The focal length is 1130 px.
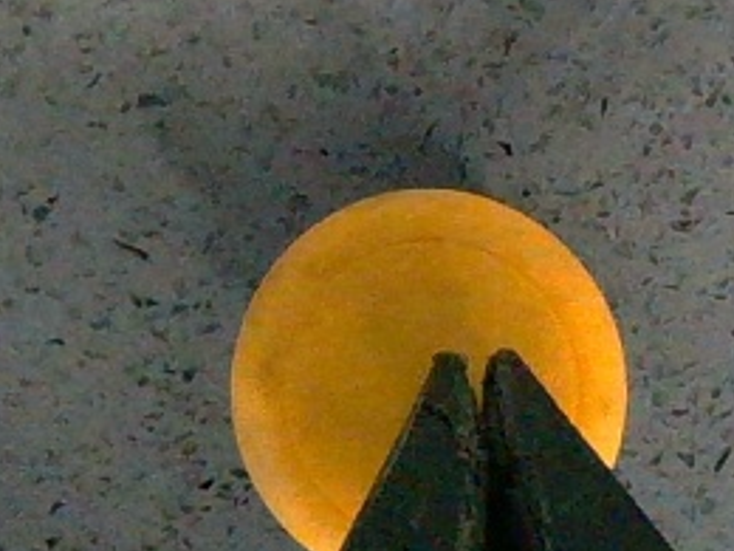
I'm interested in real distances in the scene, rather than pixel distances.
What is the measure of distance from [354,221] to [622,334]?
0.234ft

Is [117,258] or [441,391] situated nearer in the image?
[441,391]

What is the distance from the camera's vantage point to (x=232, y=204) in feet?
0.557

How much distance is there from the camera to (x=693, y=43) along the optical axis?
0.170 metres

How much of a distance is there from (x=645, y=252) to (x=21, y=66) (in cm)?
10.0

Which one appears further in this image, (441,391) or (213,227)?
(213,227)

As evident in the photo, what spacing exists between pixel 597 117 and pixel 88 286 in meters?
0.081

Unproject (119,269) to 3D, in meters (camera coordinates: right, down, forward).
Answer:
(-0.037, -0.001, 0.170)

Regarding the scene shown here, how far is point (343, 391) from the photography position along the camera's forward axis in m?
0.106

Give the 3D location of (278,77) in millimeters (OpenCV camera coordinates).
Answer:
(-14, -30, 171)

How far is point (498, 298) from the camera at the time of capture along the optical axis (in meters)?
0.107

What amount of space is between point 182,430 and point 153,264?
0.025 m

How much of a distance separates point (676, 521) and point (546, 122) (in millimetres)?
61

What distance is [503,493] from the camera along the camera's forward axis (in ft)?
0.282

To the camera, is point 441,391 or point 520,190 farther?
point 520,190

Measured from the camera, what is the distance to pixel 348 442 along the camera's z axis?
0.105 metres

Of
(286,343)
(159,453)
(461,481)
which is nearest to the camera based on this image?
(461,481)

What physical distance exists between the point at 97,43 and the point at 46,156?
1.9cm

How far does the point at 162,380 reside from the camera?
0.170m

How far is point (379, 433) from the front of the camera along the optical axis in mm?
105

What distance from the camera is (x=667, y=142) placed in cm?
16.9

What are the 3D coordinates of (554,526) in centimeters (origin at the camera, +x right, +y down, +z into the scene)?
(1.3, 1.7, 7.8)

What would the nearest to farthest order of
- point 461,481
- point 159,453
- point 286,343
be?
1. point 461,481
2. point 286,343
3. point 159,453
